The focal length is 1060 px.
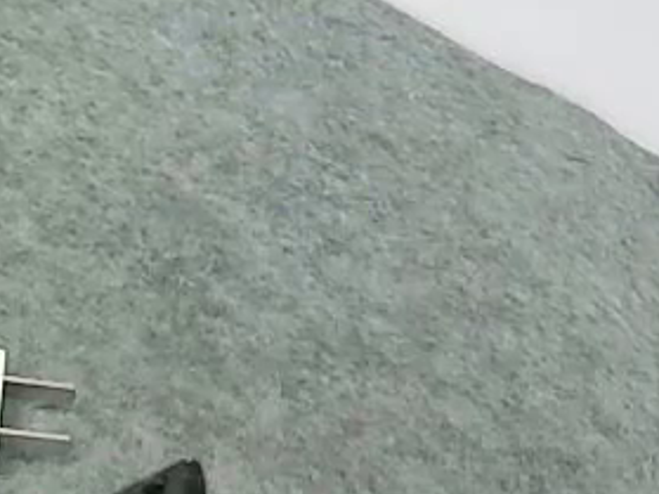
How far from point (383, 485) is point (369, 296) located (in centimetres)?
6.5

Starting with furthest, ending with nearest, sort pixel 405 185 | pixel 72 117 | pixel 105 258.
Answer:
pixel 405 185
pixel 72 117
pixel 105 258

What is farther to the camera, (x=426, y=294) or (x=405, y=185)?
(x=405, y=185)

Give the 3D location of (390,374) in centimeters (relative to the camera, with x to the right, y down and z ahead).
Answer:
(1.7, 3.5, 29.2)

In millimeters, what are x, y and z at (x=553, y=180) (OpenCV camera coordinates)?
(83, -24, 400)

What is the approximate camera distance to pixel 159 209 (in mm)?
298

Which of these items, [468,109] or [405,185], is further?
[468,109]

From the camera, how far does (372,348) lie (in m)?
0.296

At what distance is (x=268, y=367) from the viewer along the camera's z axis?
10.79 inches

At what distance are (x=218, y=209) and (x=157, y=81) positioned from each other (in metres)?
0.055

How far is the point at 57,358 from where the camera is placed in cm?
24.6

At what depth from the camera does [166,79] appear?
340 millimetres

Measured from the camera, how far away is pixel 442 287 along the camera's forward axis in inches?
12.97

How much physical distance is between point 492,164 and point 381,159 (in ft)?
0.169

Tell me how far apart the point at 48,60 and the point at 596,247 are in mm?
198

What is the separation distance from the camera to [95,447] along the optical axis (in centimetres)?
23.3

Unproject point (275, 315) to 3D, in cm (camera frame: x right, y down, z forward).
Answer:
(-1.5, 1.9, 28.8)

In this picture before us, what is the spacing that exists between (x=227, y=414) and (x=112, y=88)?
0.394ft

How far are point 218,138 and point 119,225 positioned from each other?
0.057 meters

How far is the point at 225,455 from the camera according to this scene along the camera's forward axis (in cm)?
24.7

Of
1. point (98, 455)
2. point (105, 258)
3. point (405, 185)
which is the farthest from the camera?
point (405, 185)

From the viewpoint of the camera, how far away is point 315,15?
1.336ft

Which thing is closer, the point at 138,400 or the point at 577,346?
the point at 138,400
